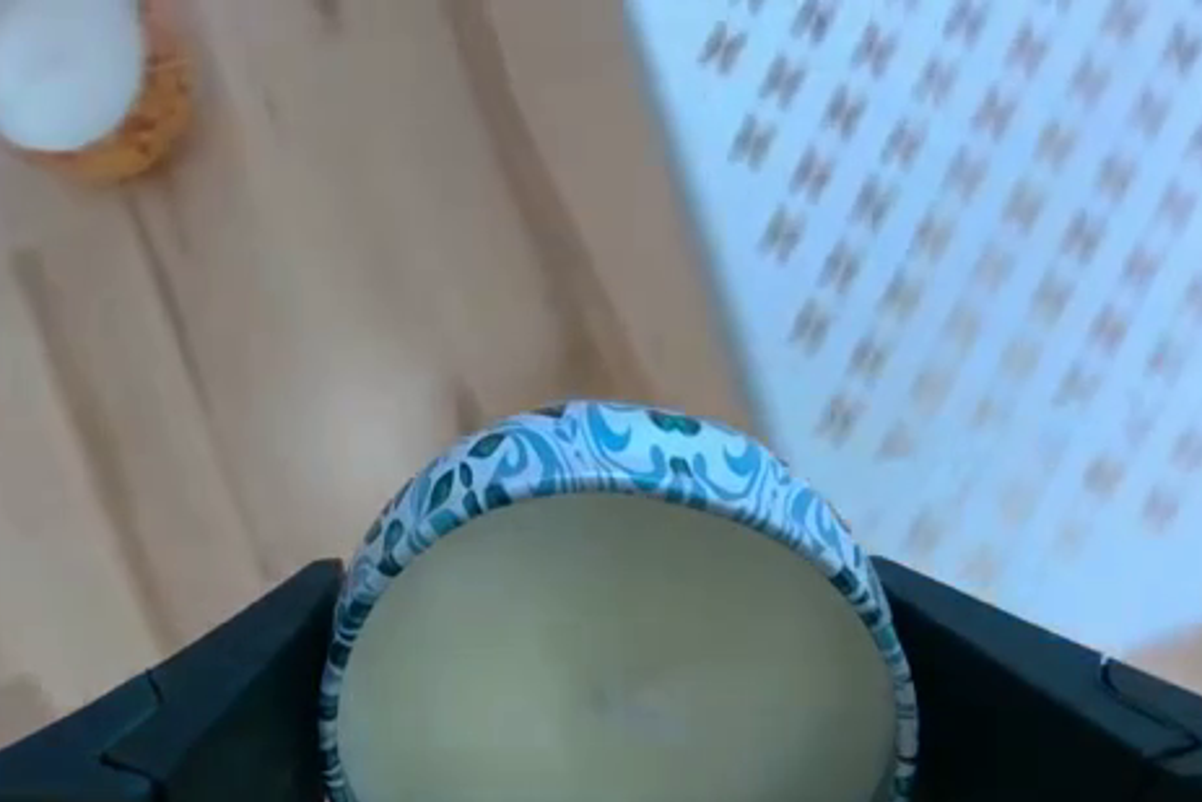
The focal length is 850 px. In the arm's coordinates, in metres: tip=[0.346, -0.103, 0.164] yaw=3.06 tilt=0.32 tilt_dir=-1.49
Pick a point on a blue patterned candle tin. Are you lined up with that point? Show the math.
Blue patterned candle tin: pixel (613, 668)
Going straight down, the gripper lands at: (617, 605)
Offset right in the picture ≈ -0.001 m
Offset up in the picture ≈ 0.001 m
Picture right, in the arm's axes = (cos(yaw), sin(yaw)) = (cos(3.06), sin(3.06)) = (-0.997, 0.082)
Picture up, in the arm's axes = (-sin(yaw), cos(yaw)) = (-0.082, -0.997)
Move = offset right · picture right + offset up · picture up = -0.001 · (-0.997, 0.082) + 0.001 · (-0.082, -0.997) = (0.001, -0.001) m
Target = tip + move = (0.346, -0.103) + (0.001, -0.001) = (0.347, -0.104) m
Length of the move = √(0.001² + (-0.001)²) = 0.001 m
Lined up (within 0.02 m)? 0.001 < 0.02, so yes
